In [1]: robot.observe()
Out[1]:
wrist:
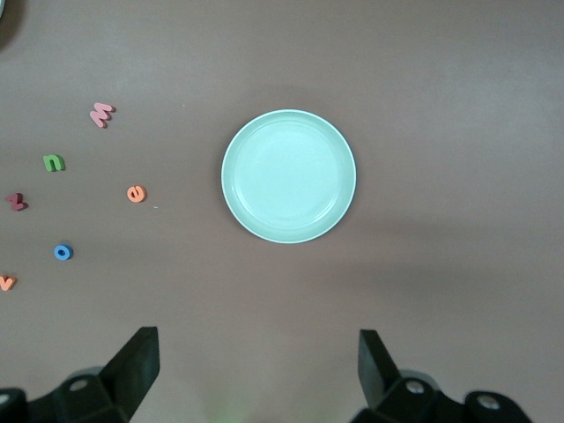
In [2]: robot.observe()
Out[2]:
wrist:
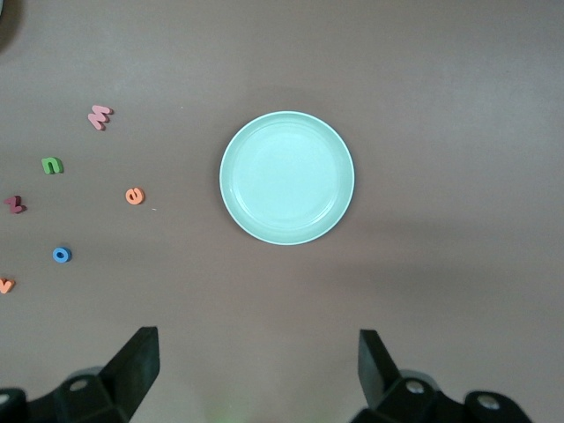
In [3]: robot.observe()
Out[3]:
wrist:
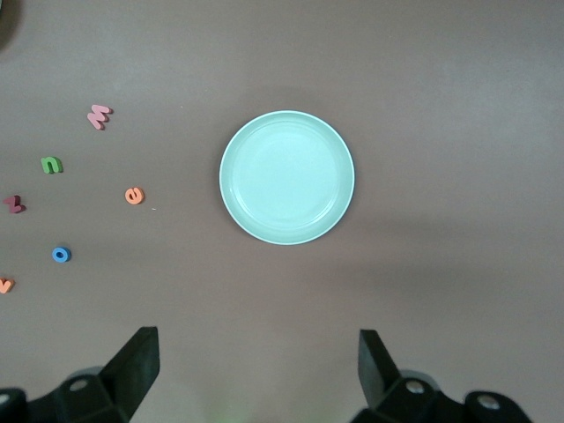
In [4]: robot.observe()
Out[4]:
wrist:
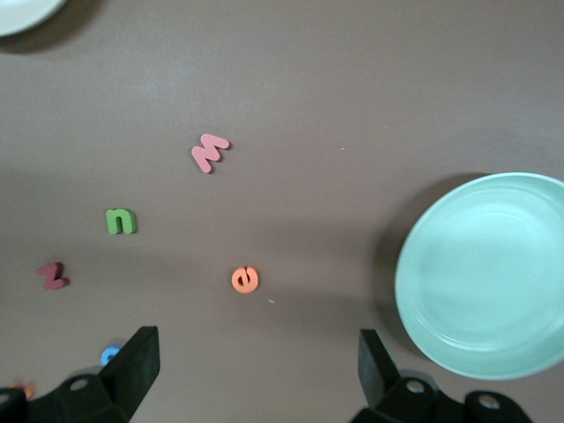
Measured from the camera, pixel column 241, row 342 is 34.8 cm away.
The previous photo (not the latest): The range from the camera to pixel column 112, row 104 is 50.1 cm.
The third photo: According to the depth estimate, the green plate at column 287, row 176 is 52.1 cm from the camera.
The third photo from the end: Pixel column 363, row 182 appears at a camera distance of 52.9 cm.
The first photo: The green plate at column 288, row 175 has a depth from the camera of 52.2 cm.
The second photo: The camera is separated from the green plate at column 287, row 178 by 52.3 cm.
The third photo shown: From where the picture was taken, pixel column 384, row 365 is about 11.7 cm away.
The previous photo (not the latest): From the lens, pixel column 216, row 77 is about 49.3 cm away.
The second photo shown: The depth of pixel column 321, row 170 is 51.9 cm.
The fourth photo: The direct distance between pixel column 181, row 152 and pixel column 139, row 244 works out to 10.0 cm.
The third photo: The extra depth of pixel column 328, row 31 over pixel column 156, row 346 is 32.6 cm.
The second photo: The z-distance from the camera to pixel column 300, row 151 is 51.2 cm.
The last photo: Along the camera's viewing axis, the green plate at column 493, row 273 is 32.9 cm out.
